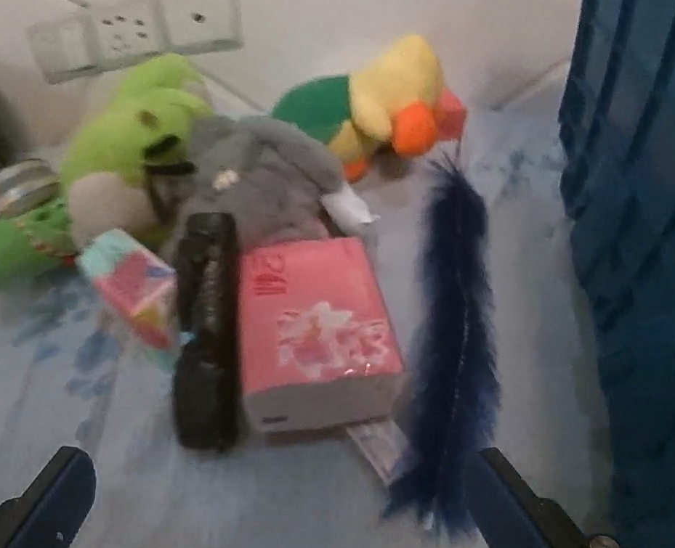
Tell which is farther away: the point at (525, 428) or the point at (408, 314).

the point at (408, 314)

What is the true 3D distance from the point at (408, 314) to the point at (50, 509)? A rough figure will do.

29 cm

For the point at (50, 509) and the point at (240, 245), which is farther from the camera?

the point at (240, 245)

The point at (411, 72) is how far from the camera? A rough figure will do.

34 cm

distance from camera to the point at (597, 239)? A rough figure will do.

26 cm

